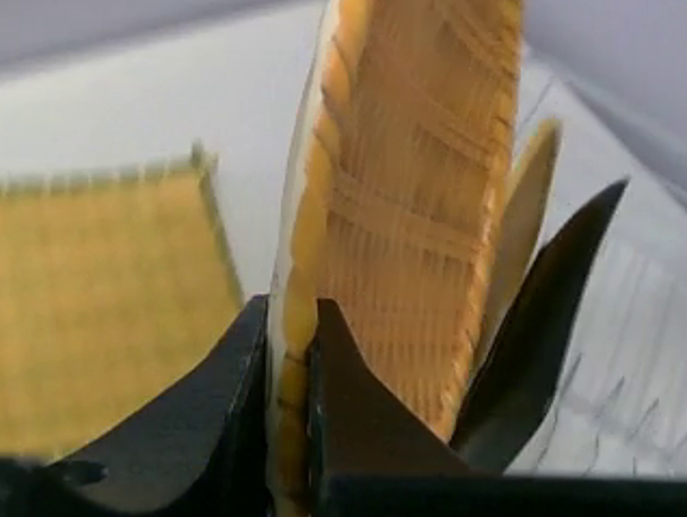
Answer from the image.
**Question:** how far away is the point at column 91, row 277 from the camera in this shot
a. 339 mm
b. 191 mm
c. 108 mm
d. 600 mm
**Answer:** d

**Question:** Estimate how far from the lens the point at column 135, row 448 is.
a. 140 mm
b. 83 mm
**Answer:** b

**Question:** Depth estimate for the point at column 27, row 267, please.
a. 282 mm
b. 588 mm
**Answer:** b

